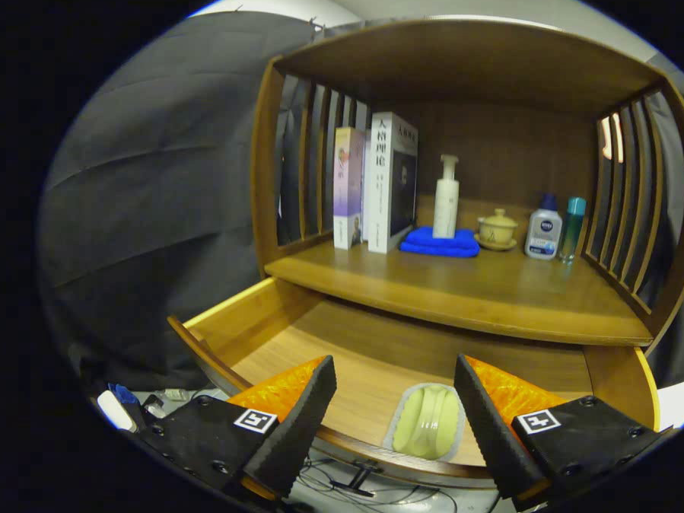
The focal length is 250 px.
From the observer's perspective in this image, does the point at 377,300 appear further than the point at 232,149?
No

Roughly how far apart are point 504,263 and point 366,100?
20.33 inches

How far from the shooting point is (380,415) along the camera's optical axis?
0.707 ft

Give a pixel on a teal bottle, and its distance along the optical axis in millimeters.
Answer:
[573,226], 297 millimeters

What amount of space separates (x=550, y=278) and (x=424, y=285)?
20.2cm

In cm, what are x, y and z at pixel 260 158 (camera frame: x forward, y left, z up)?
(32.6, 12.6, 15.9)

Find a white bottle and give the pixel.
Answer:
(543, 232)

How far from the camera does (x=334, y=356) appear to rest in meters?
0.320

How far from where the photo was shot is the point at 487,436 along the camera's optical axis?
0.061 metres

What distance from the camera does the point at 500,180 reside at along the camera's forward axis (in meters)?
0.427

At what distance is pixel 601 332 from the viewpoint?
0.133m

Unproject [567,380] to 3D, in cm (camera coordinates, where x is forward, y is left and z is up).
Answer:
(18.3, -27.9, -19.3)

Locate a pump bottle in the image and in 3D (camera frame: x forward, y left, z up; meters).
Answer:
(446, 198), at (0.413, -0.184, 0.124)

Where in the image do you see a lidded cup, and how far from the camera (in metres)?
[496,228], 0.380 metres

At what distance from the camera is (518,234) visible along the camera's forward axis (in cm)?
43.1

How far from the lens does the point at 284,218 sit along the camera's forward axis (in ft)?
3.302

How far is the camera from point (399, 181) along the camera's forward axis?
410mm

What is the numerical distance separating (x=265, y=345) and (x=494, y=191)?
0.548 m

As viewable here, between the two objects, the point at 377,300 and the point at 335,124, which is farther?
the point at 335,124

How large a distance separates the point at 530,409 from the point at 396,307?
0.195m

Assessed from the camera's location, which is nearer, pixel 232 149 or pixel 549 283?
pixel 549 283

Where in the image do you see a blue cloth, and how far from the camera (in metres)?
(440, 243), 0.391 metres
